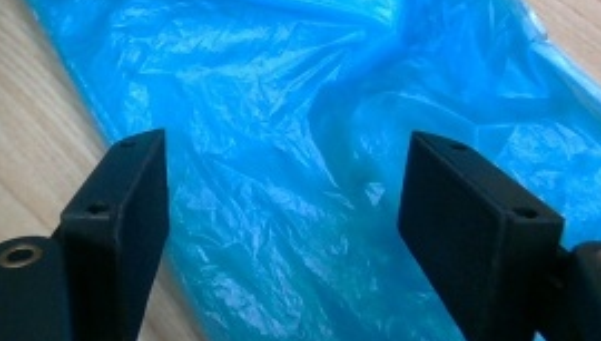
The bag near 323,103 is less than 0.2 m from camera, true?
Yes
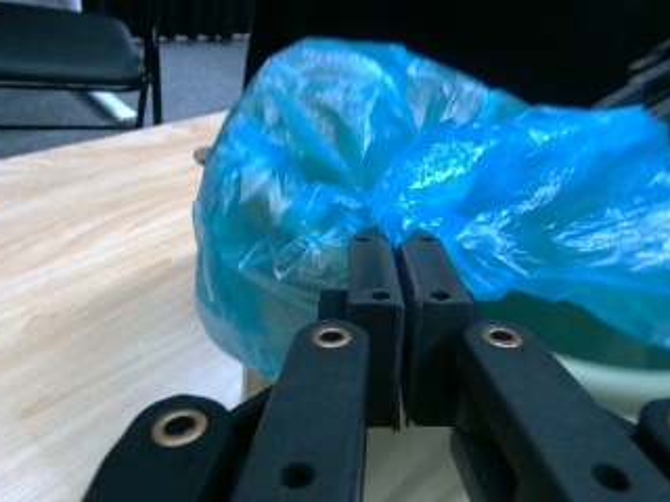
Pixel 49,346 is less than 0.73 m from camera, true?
Yes
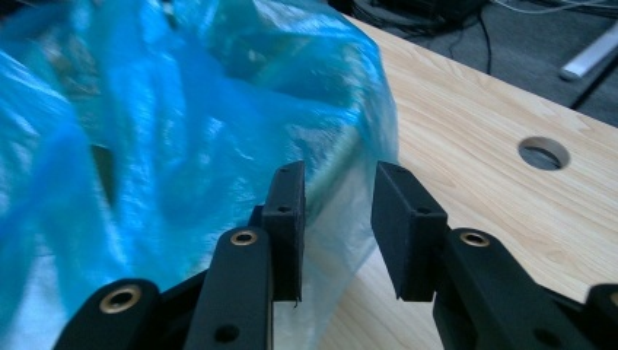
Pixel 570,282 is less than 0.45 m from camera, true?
Yes
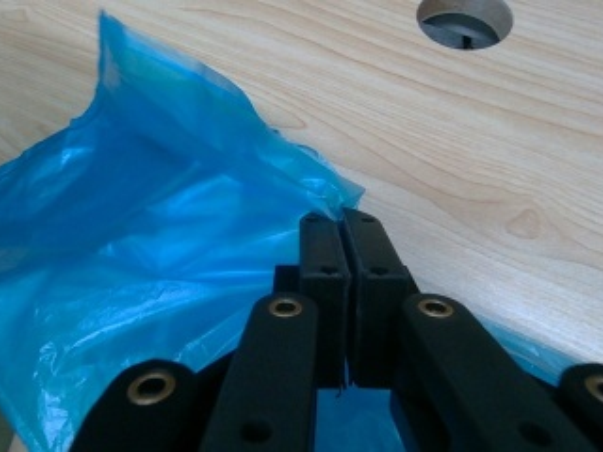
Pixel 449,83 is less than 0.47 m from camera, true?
Yes
